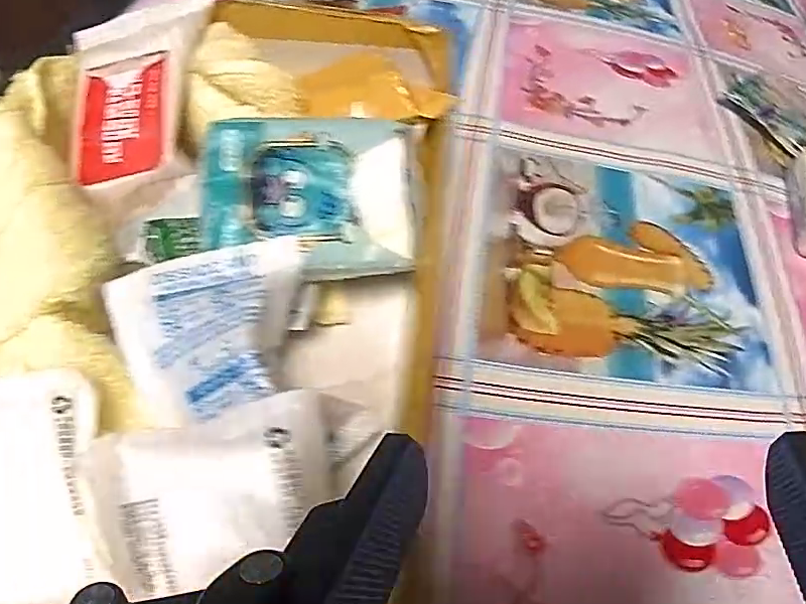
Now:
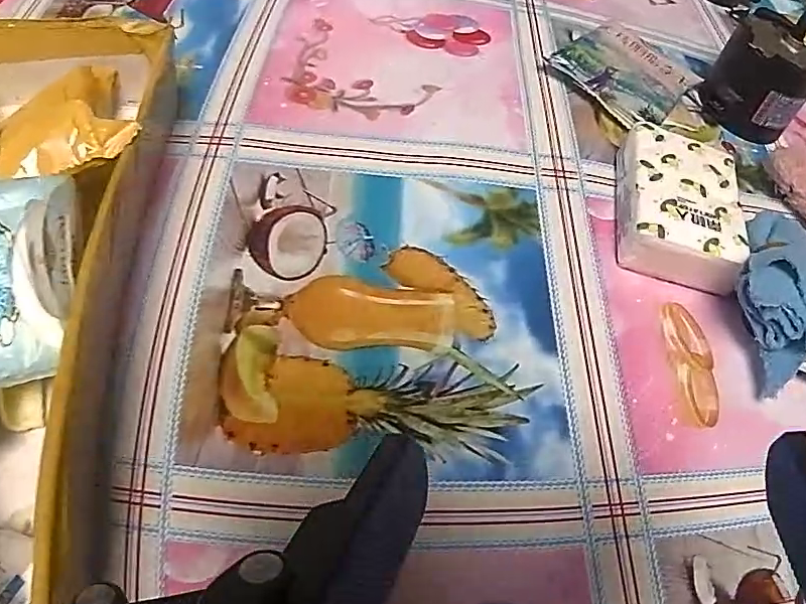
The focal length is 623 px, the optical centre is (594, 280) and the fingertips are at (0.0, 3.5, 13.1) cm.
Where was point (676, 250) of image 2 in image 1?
out of view
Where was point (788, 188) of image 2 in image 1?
out of view
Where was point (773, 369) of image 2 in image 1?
out of view
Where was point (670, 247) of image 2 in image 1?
out of view
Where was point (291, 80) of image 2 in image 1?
[528, 90]
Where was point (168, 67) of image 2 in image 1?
[446, 63]
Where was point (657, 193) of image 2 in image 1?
out of view
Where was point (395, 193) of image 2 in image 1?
[627, 183]
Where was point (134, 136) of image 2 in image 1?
[452, 106]
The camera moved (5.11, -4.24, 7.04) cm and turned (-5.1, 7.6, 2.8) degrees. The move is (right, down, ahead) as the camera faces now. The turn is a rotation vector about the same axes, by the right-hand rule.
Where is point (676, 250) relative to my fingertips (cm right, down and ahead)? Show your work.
Match in image 1: out of view, so can't triangulate
Depth by eye ≈ 24.3 cm
Right of the camera = (x - centre x) × depth / focal length = (676 - 594) × 24.3 / 623 = 3.2 cm
Down from the camera = (y - centre y) × depth / focal length = (250 - 280) × 24.3 / 623 = -1.2 cm
Offset = (right, down, depth) - fingertips = (3.2, -1.2, 24.3) - (0.0, 3.5, 13.1) = (3.2, -4.7, 11.2) cm
If I closed now, would that point be between the fingertips? no
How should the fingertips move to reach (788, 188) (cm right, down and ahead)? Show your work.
Match in image 1: out of view, so can't triangulate
Depth by eye ≈ 31.2 cm
Right of the camera ≈ 10.1 cm
Down from the camera ≈ -4.8 cm
Offset = (right, down, depth) - fingertips = (10.1, -4.8, 31.2) - (0.0, 3.5, 13.1) = (10.1, -8.3, 18.1) cm
If I closed now, would that point be between the fingertips? no
